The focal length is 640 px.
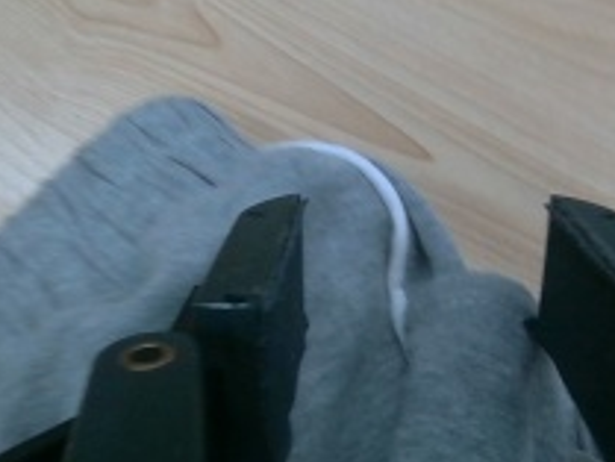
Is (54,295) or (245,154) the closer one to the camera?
(54,295)

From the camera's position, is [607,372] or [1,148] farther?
[1,148]

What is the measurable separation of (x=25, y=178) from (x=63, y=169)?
1.1cm

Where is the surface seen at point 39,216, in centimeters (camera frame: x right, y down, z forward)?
(-6.4, -0.4, 16.1)

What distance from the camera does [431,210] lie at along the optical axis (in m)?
0.169

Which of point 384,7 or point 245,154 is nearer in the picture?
point 245,154

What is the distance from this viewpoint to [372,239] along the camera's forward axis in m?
0.157

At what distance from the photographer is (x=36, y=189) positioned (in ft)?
0.563

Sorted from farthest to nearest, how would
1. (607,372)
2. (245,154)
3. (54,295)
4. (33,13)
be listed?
(33,13), (245,154), (54,295), (607,372)

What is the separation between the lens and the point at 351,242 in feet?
0.506

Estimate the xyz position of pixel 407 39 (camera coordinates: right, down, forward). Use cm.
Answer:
(3.2, -6.0, 19.7)

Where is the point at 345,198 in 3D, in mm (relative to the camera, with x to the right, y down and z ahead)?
(10, -8, 163)

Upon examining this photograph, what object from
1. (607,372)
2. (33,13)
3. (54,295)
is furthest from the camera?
(33,13)

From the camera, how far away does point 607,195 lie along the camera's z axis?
179mm

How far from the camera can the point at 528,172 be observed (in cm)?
18.0

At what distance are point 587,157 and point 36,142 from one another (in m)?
0.156

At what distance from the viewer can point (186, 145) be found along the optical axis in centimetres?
16.9

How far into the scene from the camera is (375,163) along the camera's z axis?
17.3 centimetres

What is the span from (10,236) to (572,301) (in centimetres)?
12.6

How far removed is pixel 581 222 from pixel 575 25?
141 millimetres

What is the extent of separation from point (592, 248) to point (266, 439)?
4.9 cm

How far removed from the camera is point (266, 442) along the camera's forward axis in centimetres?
7.6
